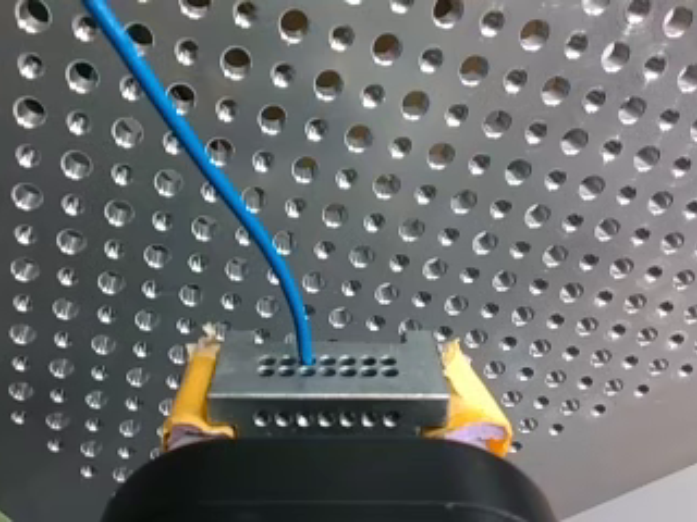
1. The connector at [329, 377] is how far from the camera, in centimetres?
Roughly 11.4 cm.
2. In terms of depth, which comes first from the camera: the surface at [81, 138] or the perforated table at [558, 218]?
The surface at [81, 138].
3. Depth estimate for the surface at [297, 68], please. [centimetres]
Roughly 19.8 cm.
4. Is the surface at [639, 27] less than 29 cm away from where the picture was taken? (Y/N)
Y.
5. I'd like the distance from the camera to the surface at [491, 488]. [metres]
Roughly 0.080 m.
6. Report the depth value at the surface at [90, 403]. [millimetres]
Roughly 257 mm.
